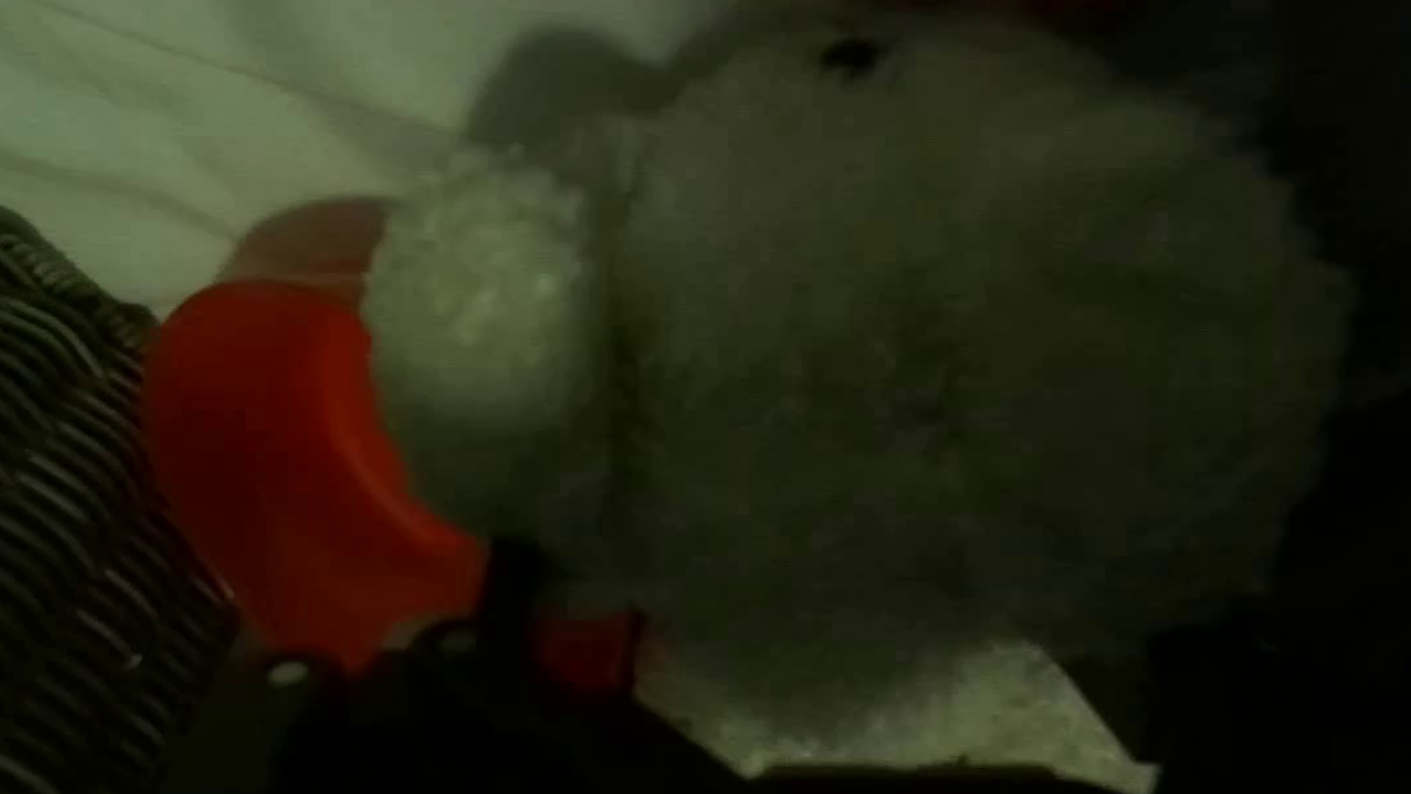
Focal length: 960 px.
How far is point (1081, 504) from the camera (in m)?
0.109
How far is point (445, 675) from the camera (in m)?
0.110
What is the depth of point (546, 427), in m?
0.115
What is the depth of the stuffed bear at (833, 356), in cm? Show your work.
Physical size ≈ 10.7 cm
Endpoints: (385, 422), (1348, 282)
Apparent size = √((1348 - 385)² + (422 - 282)²) = 973 px
Distance = focal length × physical size / apparent size = 960 × 10.7 / 973 = 10.6 cm
